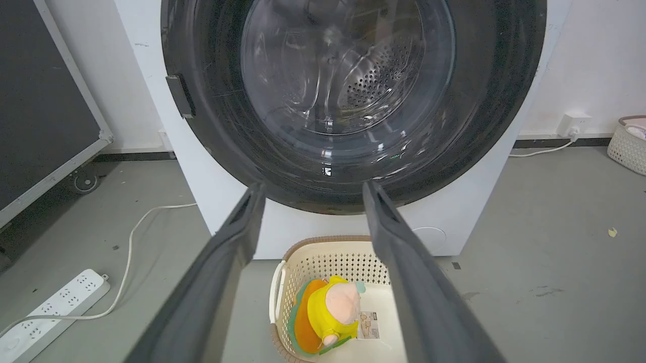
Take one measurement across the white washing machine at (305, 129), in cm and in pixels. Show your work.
Physical span ≈ 59.0 cm
Opposite edges: (165, 129), (519, 129)
Span in pixels = 519 - 165 = 354 px
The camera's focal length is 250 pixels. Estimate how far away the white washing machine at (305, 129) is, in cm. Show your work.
Depth = focal length * physical span / span in pixels = 250 * 59.0 / 354 = 41.7 cm
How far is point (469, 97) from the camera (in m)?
0.338
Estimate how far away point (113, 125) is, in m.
1.018
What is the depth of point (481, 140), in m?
0.360
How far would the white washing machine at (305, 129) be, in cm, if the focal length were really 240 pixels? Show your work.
Depth = focal length * physical span / span in pixels = 240 * 59.0 / 354 = 40.0 cm
